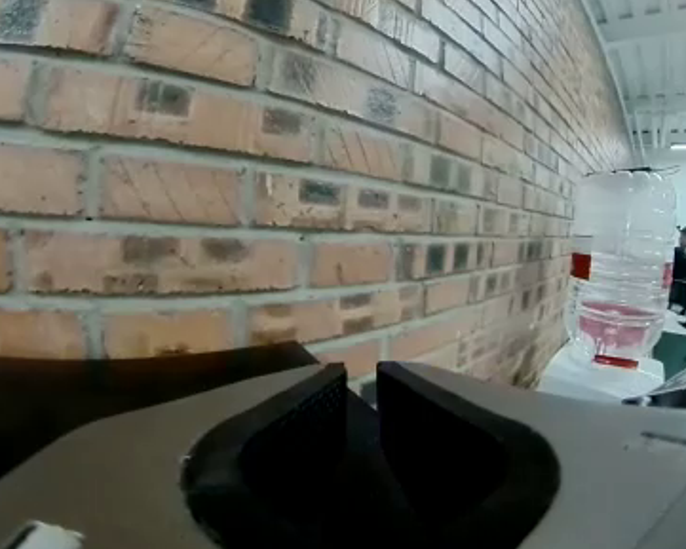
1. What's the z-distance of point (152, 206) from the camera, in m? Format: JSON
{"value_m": 0.196}
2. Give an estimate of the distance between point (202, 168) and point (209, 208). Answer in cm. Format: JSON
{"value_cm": 3.3}
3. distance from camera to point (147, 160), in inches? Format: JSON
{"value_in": 7.2}
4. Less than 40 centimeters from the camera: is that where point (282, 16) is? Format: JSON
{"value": true}
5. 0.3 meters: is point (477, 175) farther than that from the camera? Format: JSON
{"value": true}
